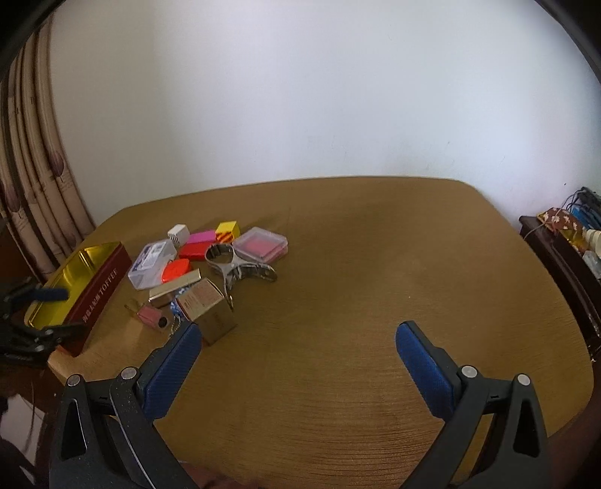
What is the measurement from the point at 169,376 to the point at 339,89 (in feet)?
1.71

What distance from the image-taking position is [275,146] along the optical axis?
19.36 inches

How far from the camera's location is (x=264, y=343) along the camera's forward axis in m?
0.26

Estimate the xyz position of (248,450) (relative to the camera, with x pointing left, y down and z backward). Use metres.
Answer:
(0.048, 0.187, -0.160)

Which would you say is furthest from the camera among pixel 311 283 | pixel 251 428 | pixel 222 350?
pixel 311 283

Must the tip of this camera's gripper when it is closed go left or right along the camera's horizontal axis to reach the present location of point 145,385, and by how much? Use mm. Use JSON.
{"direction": "left", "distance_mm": 52}

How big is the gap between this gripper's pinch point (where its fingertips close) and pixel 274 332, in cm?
15.3

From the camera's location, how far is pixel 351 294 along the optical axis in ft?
1.00

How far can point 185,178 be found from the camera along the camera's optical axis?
1.905 ft

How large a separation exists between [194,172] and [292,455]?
652mm

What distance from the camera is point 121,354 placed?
0.780 ft

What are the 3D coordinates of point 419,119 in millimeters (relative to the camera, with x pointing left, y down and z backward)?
(-271, -309, -397)

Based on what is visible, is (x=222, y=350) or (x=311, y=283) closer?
(x=222, y=350)

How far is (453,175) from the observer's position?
0.47 metres

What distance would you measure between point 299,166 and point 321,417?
505 millimetres

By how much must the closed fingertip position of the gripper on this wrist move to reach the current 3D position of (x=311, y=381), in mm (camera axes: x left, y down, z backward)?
(-12, 93, -84)

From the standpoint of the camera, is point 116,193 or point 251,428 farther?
point 116,193

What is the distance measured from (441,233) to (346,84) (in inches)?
13.98

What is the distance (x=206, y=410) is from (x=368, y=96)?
1.941 ft

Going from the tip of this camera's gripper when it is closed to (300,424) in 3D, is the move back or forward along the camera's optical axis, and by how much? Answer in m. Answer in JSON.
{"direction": "forward", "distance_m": 0.049}

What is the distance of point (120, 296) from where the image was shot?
12.27 inches

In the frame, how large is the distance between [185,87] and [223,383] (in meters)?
0.59

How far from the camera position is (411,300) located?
0.911 feet

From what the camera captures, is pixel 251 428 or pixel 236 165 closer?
pixel 251 428

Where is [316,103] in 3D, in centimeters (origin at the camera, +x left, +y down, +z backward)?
(-3.7, -32.5, -40.9)

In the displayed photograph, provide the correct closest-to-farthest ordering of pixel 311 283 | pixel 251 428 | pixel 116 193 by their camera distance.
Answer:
pixel 251 428 → pixel 311 283 → pixel 116 193

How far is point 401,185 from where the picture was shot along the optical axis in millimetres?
492
